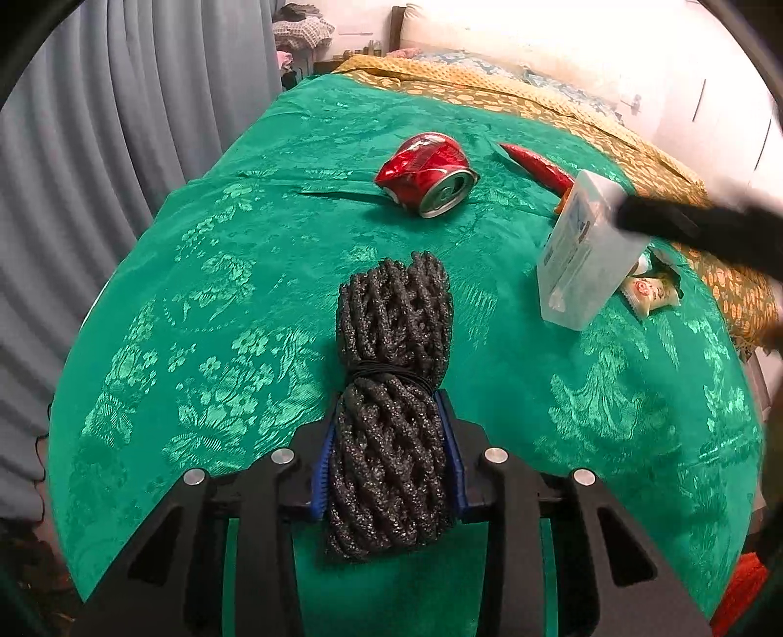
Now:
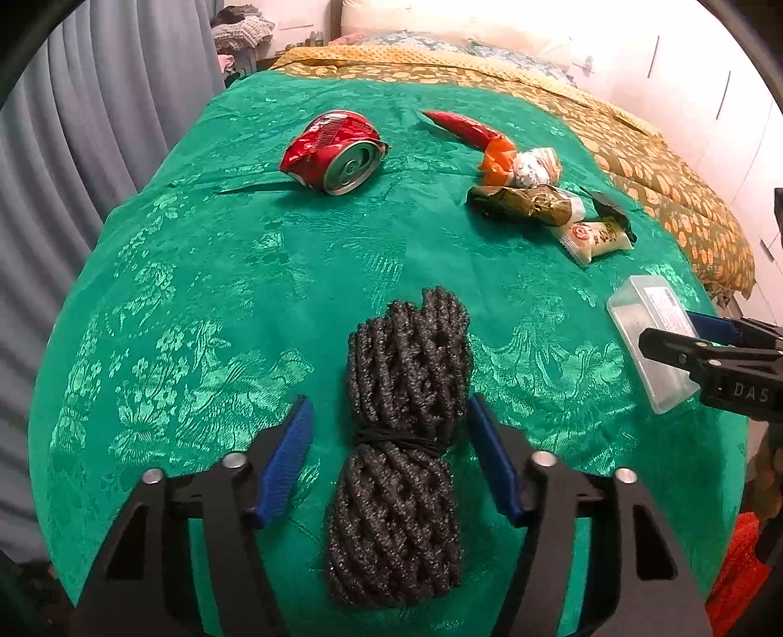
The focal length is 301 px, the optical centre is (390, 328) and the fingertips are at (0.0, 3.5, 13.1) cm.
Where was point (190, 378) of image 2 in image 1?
[274, 388]
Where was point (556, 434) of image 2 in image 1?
[615, 471]
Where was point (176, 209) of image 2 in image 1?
[250, 202]
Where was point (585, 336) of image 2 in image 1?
[640, 385]
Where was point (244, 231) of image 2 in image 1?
[331, 239]
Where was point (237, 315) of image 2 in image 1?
[331, 328]
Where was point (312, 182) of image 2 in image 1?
[408, 202]
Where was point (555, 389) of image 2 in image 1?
[616, 431]
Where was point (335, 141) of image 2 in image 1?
[434, 165]
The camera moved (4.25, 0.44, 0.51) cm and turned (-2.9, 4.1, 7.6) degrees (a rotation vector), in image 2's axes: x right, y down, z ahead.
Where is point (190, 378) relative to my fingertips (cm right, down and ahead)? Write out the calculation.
Match in image 1: (274, 388)
Lens distortion: too large to triangulate
Depth ≈ 13.1 cm
Right of the camera ≈ -10.6 cm
Down from the camera ≈ 2.6 cm
From the fingertips = (right, down, depth) − fingertips = (-10.6, 2.6, 13.1) − (0.0, 3.5, 13.1) = (-10.6, -0.9, 0.0) cm
Between the fingers? no
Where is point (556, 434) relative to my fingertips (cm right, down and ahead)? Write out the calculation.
Match in image 1: (615, 471)
Lens distortion: too large to triangulate
Depth ≈ 12.4 cm
Right of the camera ≈ 8.1 cm
Down from the camera ≈ 5.2 cm
From the fingertips = (right, down, depth) − fingertips = (8.1, 5.2, 12.4) − (0.0, 3.5, 13.1) = (8.1, 1.7, -0.7) cm
Between the fingers? no
